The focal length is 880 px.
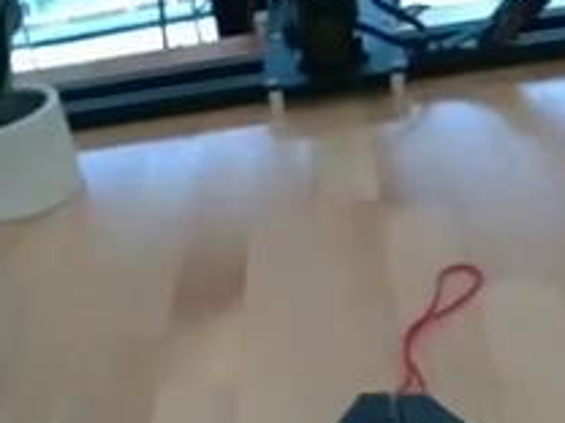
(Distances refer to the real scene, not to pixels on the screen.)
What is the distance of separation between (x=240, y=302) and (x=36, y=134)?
227mm

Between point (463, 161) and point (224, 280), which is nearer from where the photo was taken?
point (224, 280)

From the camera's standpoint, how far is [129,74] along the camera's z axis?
0.872 m

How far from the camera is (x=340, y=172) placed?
66.9 cm

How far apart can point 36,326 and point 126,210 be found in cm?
13.9

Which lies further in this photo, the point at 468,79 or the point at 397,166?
the point at 468,79

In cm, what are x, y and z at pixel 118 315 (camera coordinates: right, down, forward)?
(-10.4, 6.7, 55.6)

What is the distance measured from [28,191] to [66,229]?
0.149 ft

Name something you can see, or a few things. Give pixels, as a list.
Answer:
- red band (435, 315)

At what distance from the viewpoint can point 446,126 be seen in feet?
2.306

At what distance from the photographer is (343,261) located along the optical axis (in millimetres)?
566

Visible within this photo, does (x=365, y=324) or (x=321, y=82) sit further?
(x=321, y=82)

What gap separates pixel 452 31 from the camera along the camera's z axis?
2.631 ft

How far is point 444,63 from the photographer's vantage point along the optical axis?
30.80 inches

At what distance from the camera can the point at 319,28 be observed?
0.764 metres

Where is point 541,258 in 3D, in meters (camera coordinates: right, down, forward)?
(0.159, 0.029, 0.535)

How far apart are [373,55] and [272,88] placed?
0.306ft

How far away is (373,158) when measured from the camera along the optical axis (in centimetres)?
67.8
